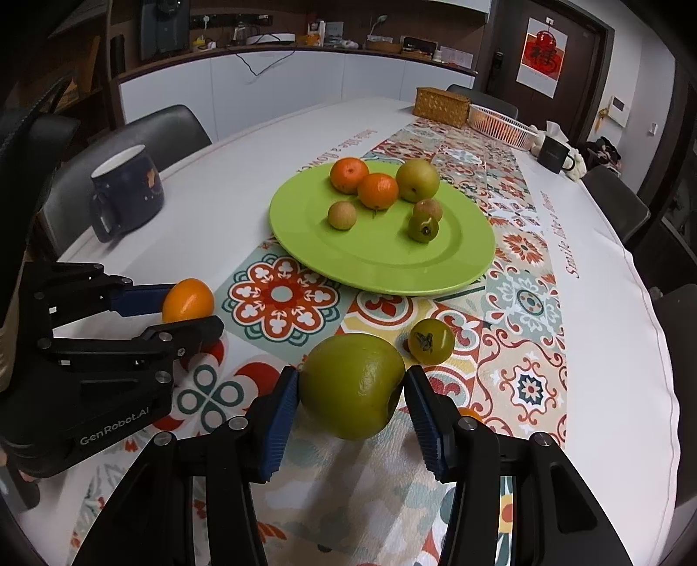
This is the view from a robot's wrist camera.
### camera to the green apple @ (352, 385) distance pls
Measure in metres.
0.098 meters

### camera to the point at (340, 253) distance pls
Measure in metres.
0.209 meters

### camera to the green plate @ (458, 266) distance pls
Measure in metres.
0.208 meters

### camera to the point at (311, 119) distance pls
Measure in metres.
0.527 meters

